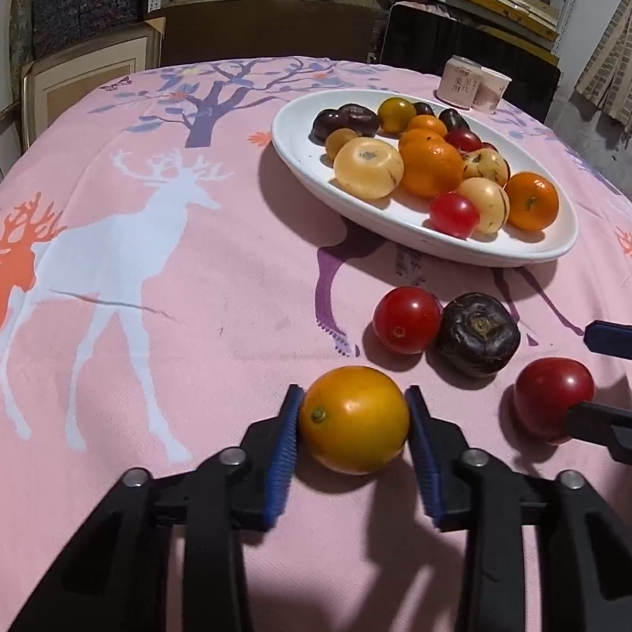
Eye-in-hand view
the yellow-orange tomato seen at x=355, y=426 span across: 3.6cm
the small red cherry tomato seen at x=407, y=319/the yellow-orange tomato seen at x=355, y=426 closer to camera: the yellow-orange tomato
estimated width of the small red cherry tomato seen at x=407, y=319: 2.8cm
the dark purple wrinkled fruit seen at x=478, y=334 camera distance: 13.9cm
